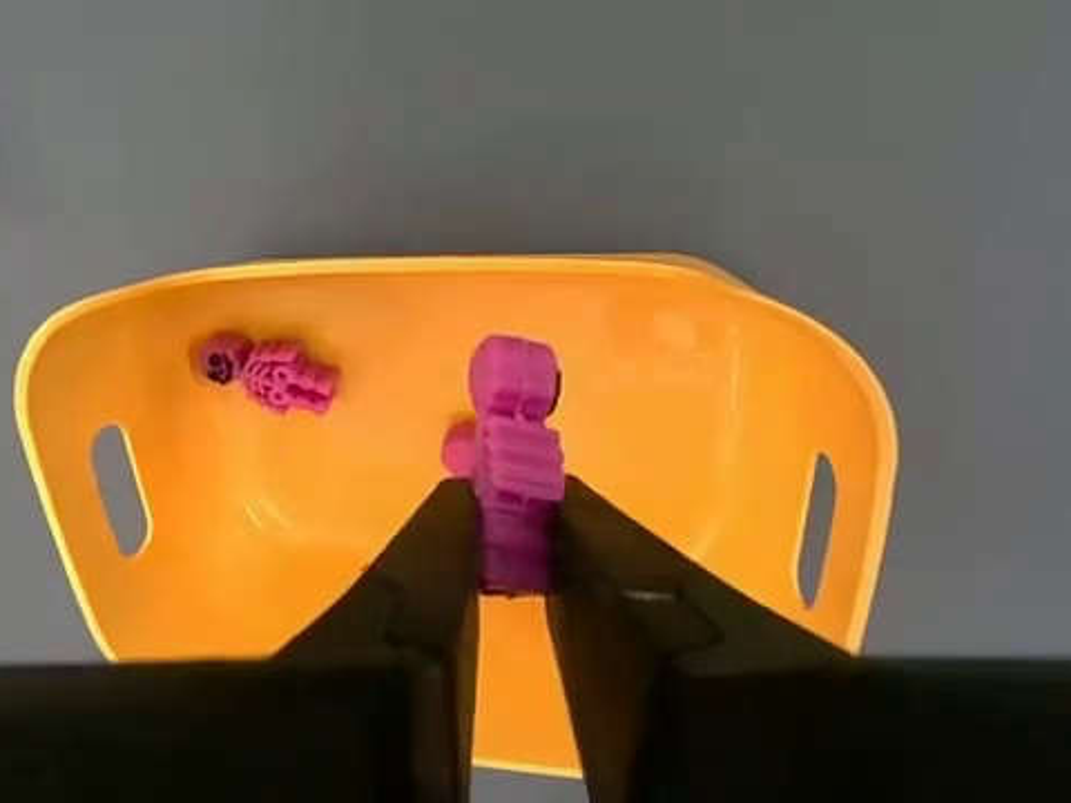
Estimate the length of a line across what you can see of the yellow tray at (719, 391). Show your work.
Real size ≈ 15.2 cm
Opposite edges: (30, 461), (896, 450)
Size in the image = √((896 − 30)² + (461 − 450)²) = 866 px
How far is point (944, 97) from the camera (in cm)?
13.7
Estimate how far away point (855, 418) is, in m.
0.11
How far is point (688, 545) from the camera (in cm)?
18.2
